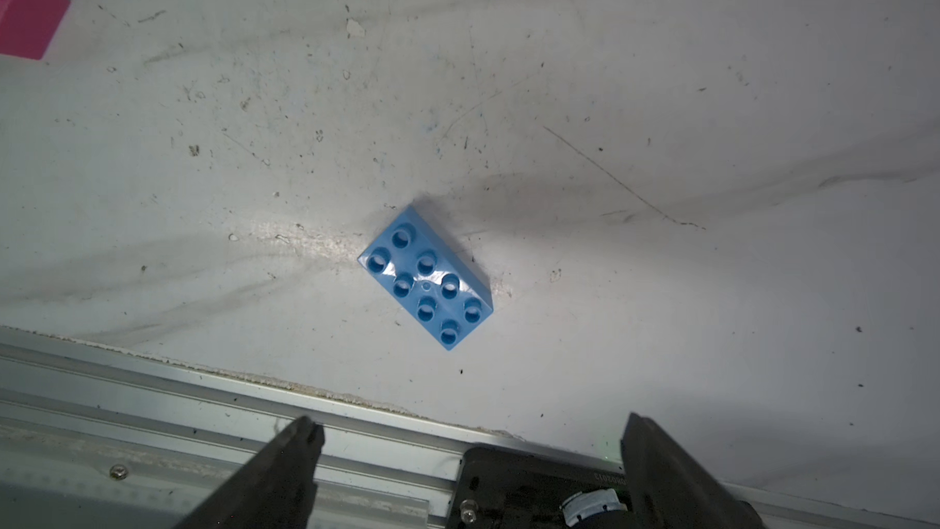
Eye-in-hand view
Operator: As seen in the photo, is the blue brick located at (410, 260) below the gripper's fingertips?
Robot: No.
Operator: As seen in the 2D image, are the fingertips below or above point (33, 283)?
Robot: Below.
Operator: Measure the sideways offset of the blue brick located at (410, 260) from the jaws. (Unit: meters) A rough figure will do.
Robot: Left by 0.03 meters.
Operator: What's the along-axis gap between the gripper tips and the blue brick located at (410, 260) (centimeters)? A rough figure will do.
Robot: 8 centimeters.
